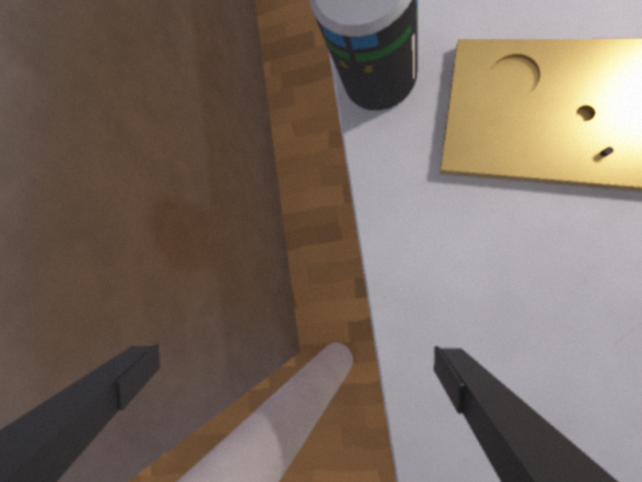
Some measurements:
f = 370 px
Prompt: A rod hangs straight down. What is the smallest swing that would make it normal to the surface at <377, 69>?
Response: ~90°.

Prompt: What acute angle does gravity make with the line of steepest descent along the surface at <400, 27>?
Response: ~0°.

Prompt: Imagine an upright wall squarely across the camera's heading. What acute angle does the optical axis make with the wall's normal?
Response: ~75°.

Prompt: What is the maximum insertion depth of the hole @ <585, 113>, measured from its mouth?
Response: ~0.9 centimeters.

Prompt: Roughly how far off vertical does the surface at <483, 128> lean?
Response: ~90°.

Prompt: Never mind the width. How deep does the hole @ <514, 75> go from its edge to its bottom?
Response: ~0.5 centimeters.

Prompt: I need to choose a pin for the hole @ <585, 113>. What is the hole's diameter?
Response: ~1.3 centimeters.

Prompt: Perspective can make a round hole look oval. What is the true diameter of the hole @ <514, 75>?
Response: ~3.7 centimeters.

